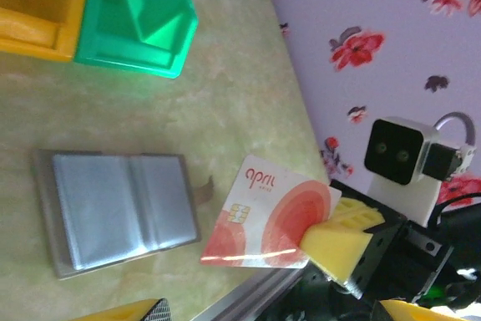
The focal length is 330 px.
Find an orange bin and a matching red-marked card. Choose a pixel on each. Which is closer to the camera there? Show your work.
Orange bin: at (39, 22), depth ≈ 24.0 cm
Matching red-marked card: at (273, 203), depth ≈ 16.1 cm
Comparison: 16.1 < 24.0
Closer: matching red-marked card
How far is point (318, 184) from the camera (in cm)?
17.9
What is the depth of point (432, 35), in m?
0.631
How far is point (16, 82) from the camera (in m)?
0.260
